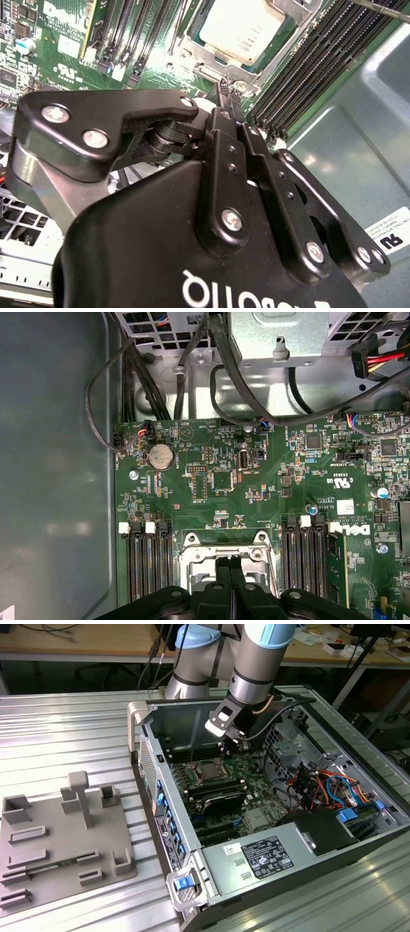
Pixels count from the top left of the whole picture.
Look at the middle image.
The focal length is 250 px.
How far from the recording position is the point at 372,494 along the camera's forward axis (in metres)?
0.197

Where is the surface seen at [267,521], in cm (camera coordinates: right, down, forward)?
(5.1, 4.0, 20.1)

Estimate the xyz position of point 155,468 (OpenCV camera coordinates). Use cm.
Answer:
(-3.9, -0.2, 20.3)

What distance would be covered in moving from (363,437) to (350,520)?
6.6cm

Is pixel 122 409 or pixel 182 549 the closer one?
pixel 182 549

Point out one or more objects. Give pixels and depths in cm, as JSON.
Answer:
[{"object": "cpu cover", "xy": [256, 555], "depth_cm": 19.5}]

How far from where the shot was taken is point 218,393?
22.2 centimetres

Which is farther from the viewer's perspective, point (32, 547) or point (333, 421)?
point (333, 421)

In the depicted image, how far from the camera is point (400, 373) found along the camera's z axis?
0.180m

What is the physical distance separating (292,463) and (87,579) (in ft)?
0.561

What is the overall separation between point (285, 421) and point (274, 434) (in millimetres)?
16

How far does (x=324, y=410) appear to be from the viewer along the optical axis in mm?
194

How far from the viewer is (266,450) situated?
0.670ft

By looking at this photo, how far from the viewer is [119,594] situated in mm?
204

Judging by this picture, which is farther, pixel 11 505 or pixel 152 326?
pixel 152 326

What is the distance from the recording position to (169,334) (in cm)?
19.5

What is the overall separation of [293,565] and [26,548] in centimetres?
17.6

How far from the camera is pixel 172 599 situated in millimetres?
101
